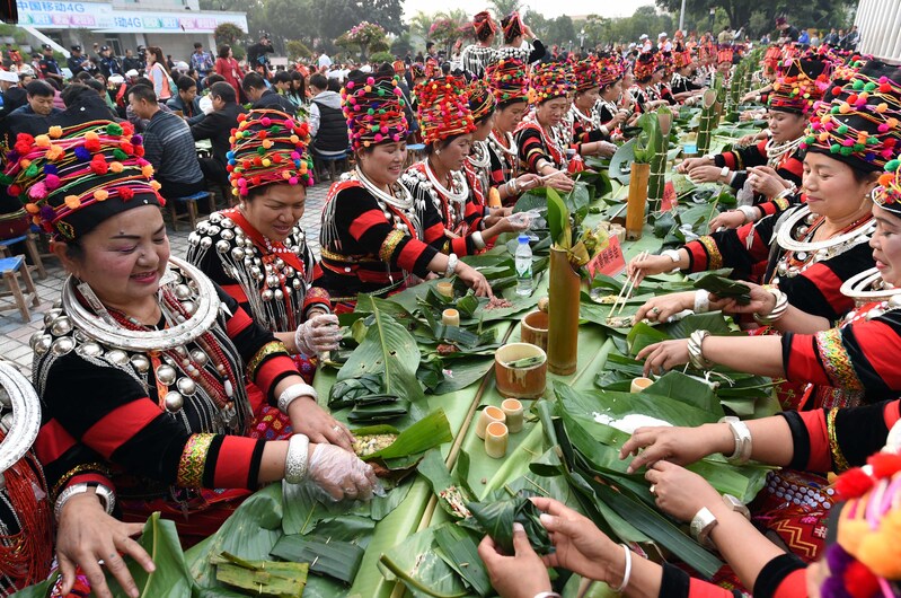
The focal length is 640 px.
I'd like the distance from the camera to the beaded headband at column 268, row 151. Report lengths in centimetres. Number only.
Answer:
175.8
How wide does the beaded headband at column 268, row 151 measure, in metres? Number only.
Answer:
0.240
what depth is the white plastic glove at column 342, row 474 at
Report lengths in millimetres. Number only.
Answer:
1221
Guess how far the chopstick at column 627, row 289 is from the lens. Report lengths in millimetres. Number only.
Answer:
1941
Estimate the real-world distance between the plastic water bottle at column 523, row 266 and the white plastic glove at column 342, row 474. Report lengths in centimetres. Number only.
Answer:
99.6
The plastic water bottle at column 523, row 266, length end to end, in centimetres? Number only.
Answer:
18.7
